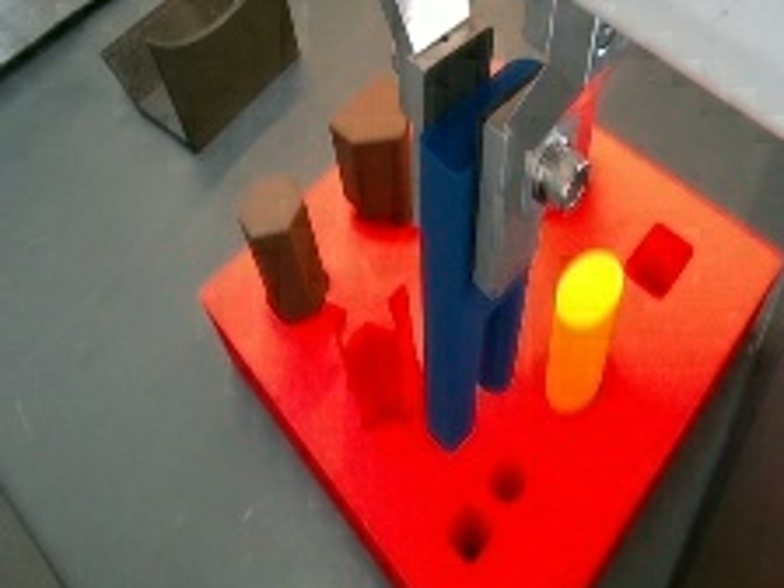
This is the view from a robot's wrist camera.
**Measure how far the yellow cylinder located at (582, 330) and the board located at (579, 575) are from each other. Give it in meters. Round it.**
0.08 meters

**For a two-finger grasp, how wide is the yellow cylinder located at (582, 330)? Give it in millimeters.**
25 millimeters

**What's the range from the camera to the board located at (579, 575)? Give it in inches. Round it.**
9 inches

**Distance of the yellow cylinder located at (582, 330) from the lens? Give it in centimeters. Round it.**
22 centimeters

